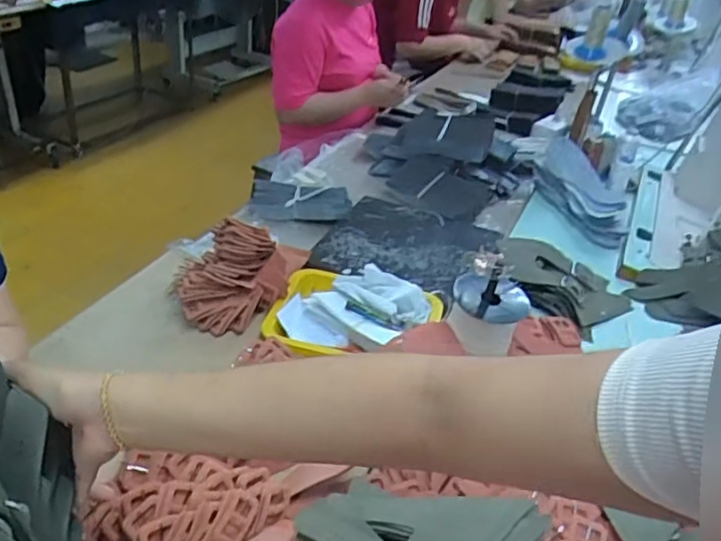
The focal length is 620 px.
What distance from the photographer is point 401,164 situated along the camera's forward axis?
4.608 ft

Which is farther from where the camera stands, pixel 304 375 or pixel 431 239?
pixel 431 239

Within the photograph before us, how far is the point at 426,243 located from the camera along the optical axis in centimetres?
119.5

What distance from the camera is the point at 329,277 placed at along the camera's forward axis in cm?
104.2

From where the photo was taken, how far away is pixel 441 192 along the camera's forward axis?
4.354 ft

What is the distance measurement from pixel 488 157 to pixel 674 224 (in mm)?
399

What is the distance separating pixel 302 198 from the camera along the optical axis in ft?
4.048

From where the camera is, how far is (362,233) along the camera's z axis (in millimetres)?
1196

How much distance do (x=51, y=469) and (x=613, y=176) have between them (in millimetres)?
1304

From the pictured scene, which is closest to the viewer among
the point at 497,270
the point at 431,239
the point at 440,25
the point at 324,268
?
the point at 497,270

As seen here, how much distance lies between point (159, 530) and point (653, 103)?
1.748m

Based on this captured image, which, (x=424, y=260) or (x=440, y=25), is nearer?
(x=424, y=260)

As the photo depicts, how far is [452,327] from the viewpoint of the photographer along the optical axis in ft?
2.684

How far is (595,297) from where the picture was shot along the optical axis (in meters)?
1.043

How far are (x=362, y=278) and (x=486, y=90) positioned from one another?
1206 millimetres

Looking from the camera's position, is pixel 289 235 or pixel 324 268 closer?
pixel 324 268

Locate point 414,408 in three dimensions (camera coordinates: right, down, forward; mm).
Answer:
(32, 83, 371)

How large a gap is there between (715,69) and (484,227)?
1119 mm

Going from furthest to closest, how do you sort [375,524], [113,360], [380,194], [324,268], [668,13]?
[668,13]
[380,194]
[324,268]
[113,360]
[375,524]

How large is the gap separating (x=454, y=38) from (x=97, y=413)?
2323 millimetres

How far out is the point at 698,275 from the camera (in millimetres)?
1059

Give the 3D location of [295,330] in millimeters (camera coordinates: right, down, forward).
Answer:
(-106, 98, 997)

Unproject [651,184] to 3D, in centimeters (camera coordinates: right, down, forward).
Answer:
(65.9, -19.5, 145.4)
